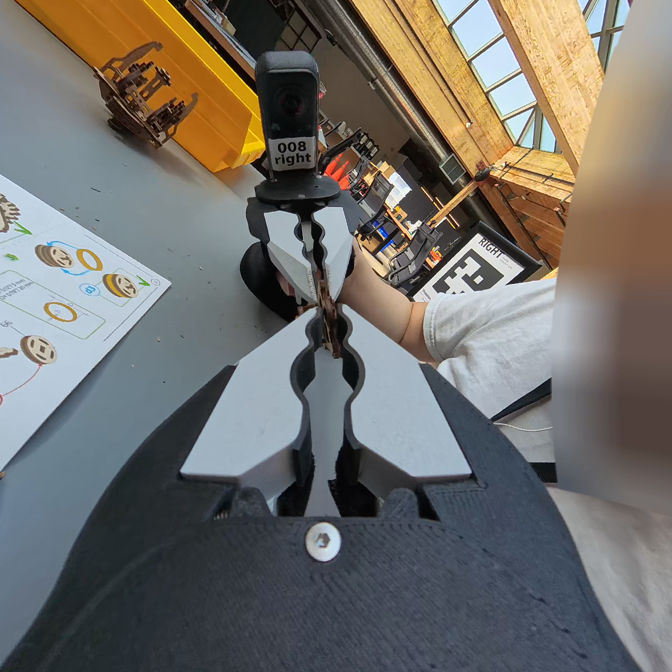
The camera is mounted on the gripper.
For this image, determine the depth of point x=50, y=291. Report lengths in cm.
16.2 centimetres
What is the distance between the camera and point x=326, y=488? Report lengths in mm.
219 millimetres
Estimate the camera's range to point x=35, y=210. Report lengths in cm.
18.7 centimetres
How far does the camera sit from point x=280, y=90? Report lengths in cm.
20.9 centimetres
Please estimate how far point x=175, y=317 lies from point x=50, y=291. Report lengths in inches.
2.7 inches
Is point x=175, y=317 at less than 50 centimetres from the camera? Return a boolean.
true
